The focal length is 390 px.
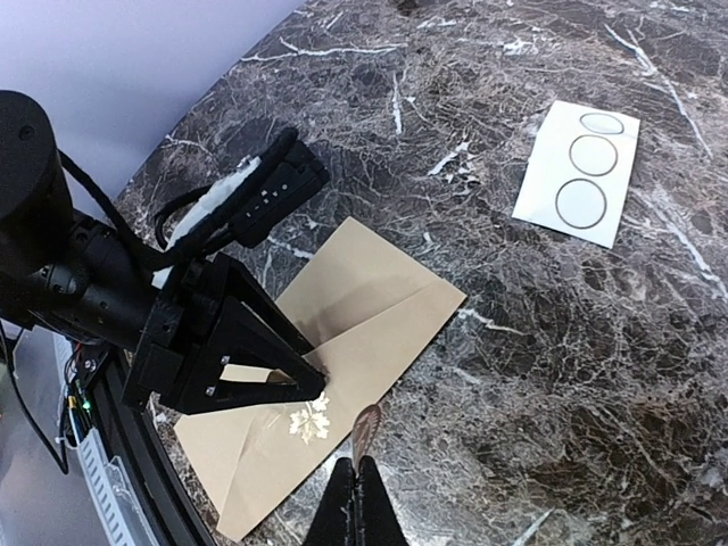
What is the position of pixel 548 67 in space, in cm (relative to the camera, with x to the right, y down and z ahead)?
(16.1, -17.0, 26.3)

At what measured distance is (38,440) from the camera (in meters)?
0.36

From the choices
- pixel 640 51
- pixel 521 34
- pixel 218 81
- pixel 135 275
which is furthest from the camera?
pixel 218 81

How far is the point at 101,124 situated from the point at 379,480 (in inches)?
23.11

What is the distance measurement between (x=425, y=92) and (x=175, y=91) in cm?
39.4

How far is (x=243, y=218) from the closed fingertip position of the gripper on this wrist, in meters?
0.12

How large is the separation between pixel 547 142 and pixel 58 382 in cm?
57.0

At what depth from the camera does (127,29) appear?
1.340ft

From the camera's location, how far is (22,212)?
0.09 metres

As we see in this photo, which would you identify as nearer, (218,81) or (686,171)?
(686,171)

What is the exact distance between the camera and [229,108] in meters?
0.45

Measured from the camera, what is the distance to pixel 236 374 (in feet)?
0.89

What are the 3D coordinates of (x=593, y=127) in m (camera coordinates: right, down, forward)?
(0.161, -0.098, 0.216)

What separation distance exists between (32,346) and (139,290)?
0.52m

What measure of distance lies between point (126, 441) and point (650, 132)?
49.2 cm

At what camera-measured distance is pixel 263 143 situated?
375 millimetres

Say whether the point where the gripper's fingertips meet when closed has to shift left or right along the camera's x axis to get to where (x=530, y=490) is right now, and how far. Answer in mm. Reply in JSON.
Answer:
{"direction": "right", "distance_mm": 89}

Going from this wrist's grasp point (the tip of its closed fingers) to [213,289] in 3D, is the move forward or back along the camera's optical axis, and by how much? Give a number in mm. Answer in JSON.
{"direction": "forward", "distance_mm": 84}

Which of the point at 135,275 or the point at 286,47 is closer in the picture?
the point at 135,275

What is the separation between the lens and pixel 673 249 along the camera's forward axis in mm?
173

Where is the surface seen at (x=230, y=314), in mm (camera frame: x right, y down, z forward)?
(-55, 18, 169)

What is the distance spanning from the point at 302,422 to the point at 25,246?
0.592ft

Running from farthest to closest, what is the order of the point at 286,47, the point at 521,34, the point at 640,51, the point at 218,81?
the point at 218,81 > the point at 286,47 > the point at 521,34 > the point at 640,51

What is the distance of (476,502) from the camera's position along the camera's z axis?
17.1cm

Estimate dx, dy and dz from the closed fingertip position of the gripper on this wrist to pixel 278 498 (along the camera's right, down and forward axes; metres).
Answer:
(-0.048, 0.090, 0.121)

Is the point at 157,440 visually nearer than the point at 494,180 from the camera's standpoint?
No

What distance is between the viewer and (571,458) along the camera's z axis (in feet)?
0.52
